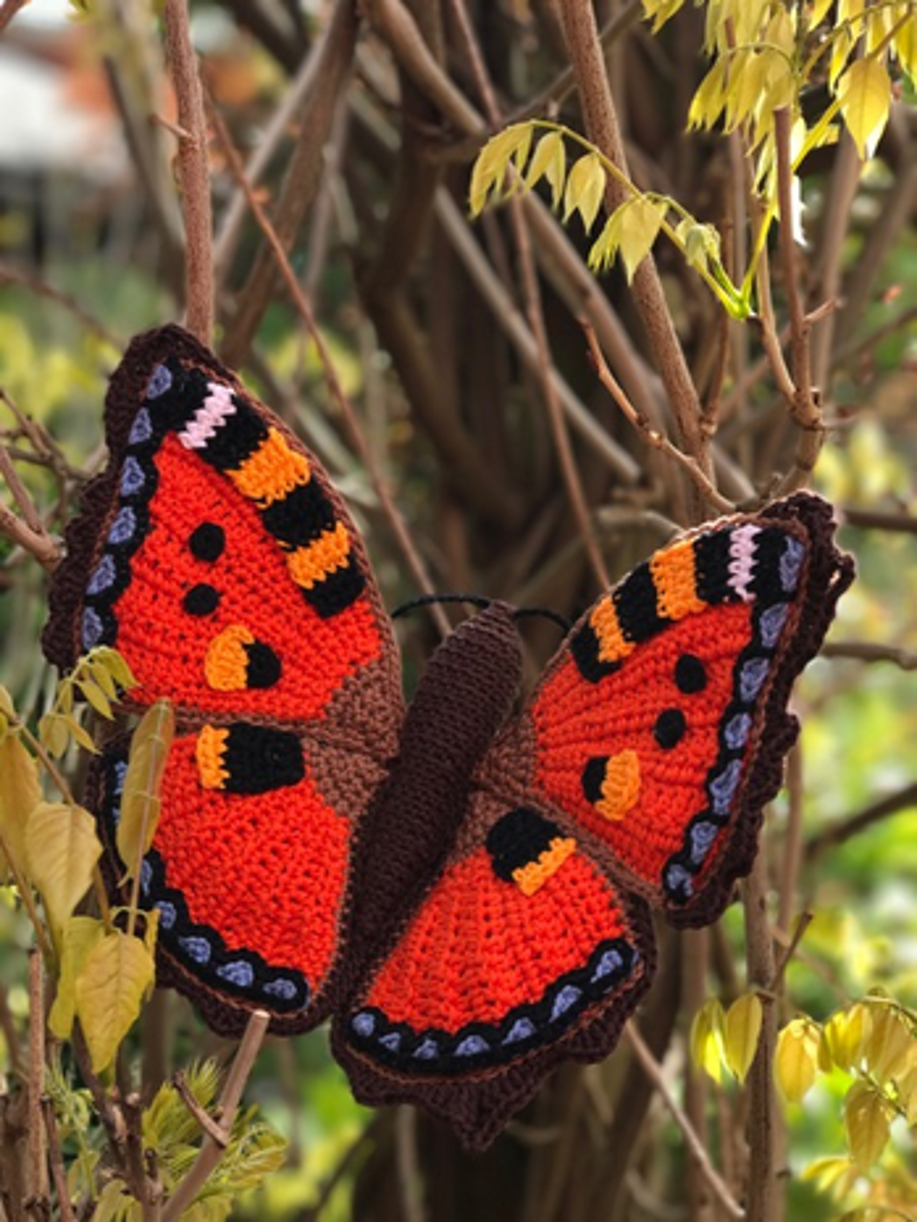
Q1. is the butterfly wing at 235,674 over 8 cm wide
(Y/N)
A1. Y

Q2. Please compute the straight-line distance between the butterfly abdomen at 432,776 and the butterfly wing at 235,674. Answer in centimeters.
A2. ~9.5 cm

Q3. Which is bigger, really: the butterfly wing at 235,674 or the yellow leaf at 145,784?
A3. The butterfly wing

Q4. What would a ruler say the butterfly abdomen at 432,776 is, lengthwise? Answer in centimeters.
A4. ~17.3 cm

Q5. Estimate the distance from the camera to the yellow leaf at 145,784. Answer in centimeters.
A5. ~98.7 cm

